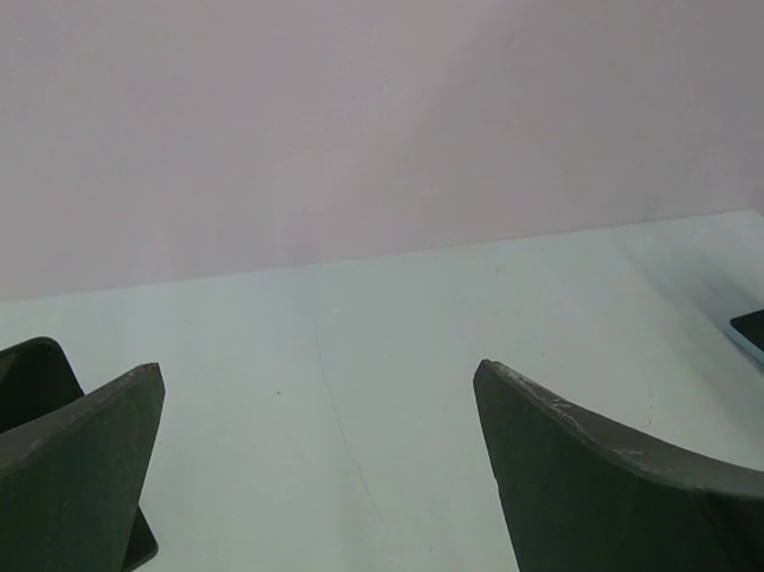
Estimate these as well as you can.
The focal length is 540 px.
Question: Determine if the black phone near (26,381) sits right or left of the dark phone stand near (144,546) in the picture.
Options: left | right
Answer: left

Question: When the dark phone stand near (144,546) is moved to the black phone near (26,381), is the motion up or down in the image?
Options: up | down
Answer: up

